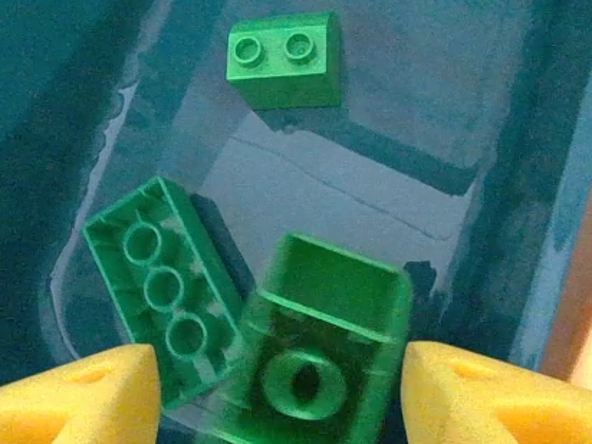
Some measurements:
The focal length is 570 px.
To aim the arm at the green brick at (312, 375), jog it 0.008 m right and 0.030 m down.
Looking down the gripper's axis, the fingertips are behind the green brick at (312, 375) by 0.027 m.
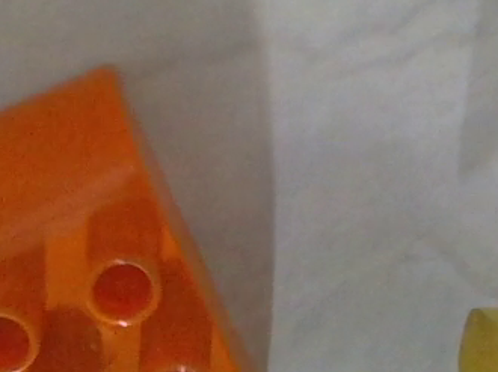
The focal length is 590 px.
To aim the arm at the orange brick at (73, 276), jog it 0.020 m left and 0.023 m up.
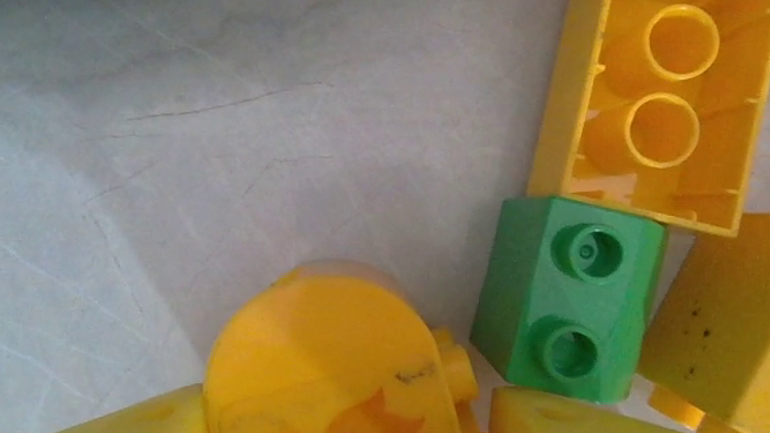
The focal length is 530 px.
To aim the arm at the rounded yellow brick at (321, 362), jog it 0.006 m left and 0.017 m up.
